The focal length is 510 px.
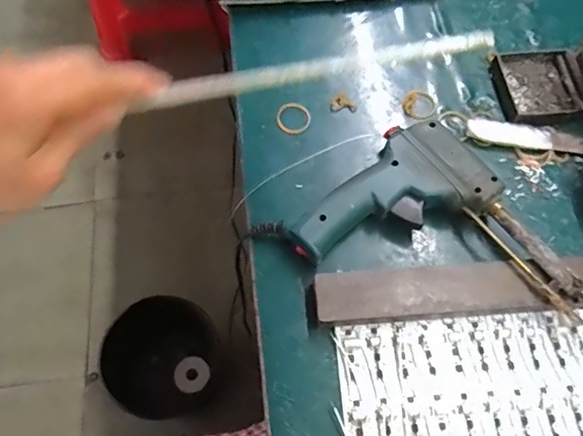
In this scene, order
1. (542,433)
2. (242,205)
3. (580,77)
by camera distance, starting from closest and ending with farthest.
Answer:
(542,433), (242,205), (580,77)

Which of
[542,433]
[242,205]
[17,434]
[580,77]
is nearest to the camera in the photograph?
[542,433]

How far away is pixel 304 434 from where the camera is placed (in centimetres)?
32.7

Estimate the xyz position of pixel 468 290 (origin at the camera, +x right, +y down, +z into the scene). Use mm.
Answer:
(122, 50, 351)

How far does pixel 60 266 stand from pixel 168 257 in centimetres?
22.7

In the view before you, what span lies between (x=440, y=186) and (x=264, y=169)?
0.14 m

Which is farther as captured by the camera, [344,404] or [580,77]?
[580,77]

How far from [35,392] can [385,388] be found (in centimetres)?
100.4

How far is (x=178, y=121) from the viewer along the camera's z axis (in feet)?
3.76

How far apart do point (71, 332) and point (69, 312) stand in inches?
1.77

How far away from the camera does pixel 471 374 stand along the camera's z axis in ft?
1.13

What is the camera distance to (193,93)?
0.30 m

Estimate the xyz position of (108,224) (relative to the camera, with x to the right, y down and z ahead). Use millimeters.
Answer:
(-415, 15, 1158)

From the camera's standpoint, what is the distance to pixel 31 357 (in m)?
1.09

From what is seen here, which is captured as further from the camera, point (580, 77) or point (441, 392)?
point (580, 77)

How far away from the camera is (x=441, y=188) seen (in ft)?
1.22

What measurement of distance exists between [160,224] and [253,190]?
2.667 feet

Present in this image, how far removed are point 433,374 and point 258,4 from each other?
356 millimetres

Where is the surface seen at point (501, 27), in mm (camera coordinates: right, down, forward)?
(199, -180, 483)

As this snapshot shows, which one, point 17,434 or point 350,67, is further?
point 17,434

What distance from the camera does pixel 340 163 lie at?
0.41m

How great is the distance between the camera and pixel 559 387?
34.0cm

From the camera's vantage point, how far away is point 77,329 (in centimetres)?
111.3
